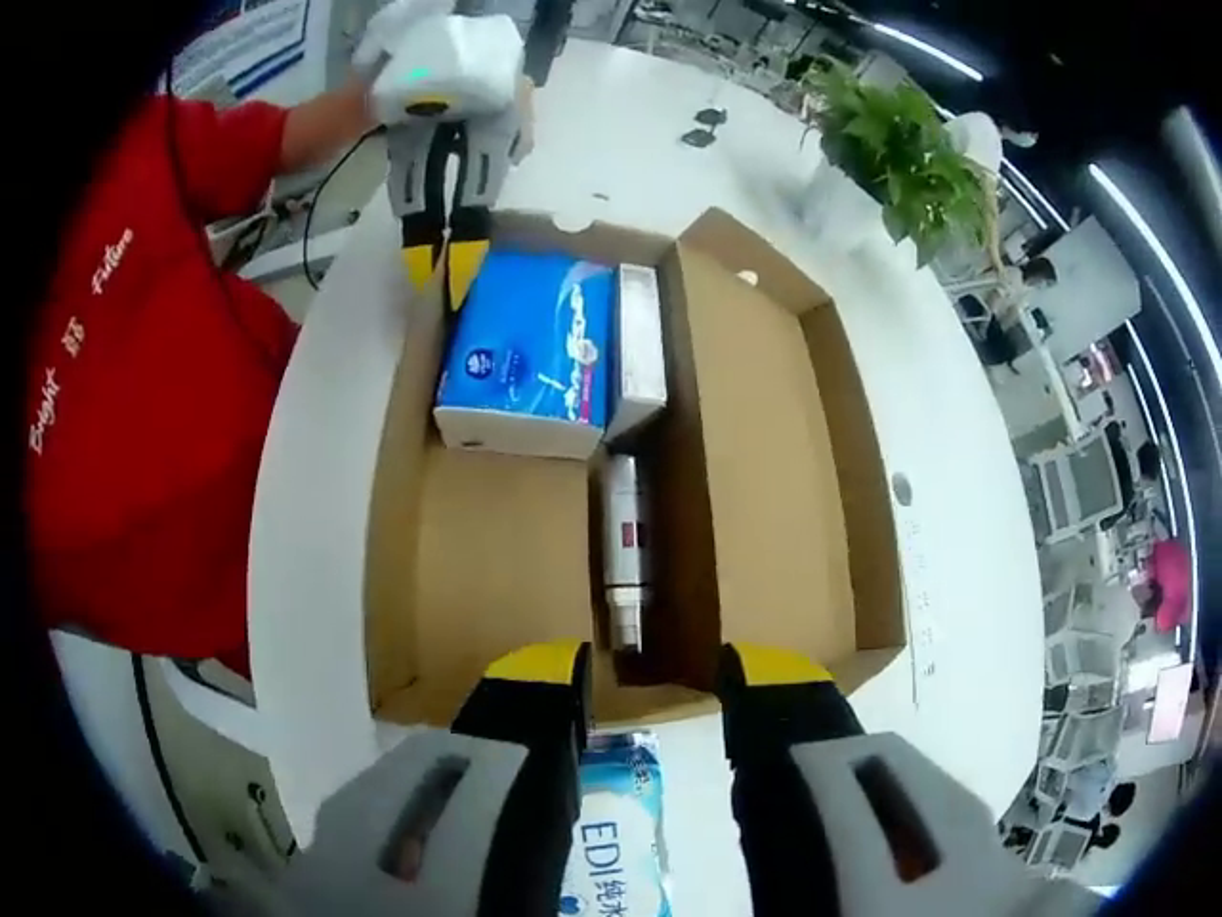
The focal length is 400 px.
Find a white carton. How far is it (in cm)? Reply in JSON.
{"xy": [636, 348], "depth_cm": 24.4}
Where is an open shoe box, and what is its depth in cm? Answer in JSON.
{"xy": [573, 554], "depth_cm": 24.9}
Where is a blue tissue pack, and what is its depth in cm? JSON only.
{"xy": [529, 354], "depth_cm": 22.3}
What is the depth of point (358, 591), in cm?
19.5
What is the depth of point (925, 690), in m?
0.316
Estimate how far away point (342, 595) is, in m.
0.190
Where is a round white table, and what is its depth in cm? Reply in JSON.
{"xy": [325, 440], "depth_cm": 21.6}
